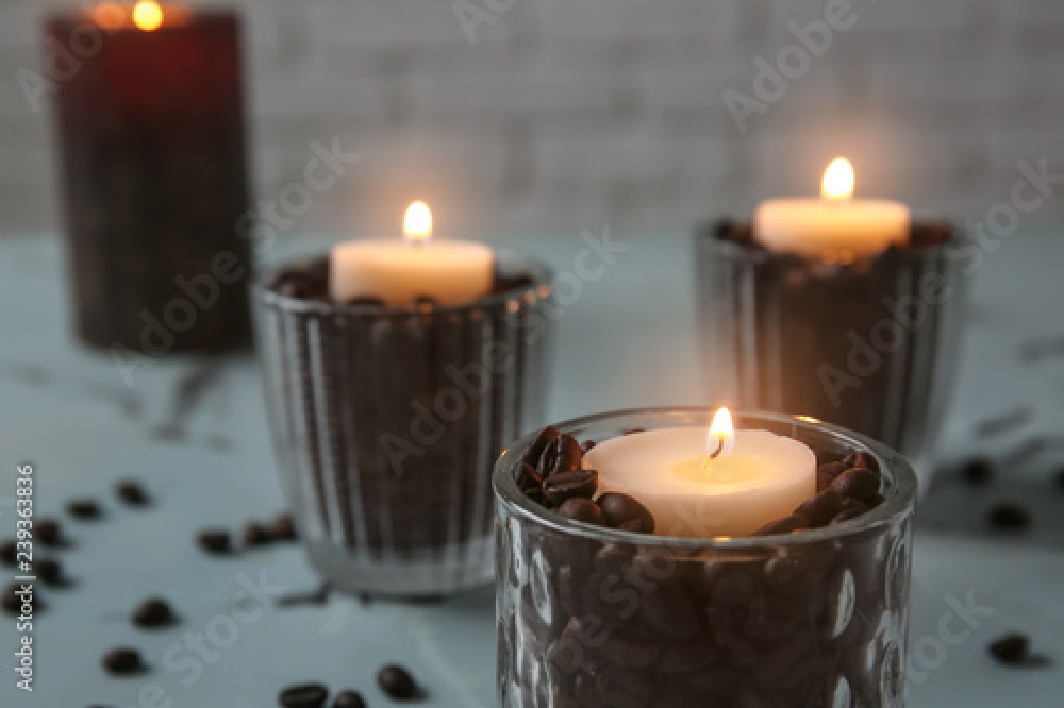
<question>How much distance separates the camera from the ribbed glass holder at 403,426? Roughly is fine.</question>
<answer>48 centimetres</answer>
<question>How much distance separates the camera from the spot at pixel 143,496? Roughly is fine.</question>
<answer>54 centimetres</answer>
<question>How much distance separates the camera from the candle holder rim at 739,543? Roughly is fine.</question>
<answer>36 centimetres</answer>
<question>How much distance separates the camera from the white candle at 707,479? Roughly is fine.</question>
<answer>39 centimetres</answer>
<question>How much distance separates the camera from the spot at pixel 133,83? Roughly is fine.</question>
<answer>64 centimetres</answer>
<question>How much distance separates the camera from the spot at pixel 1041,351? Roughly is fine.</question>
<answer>64 centimetres</answer>
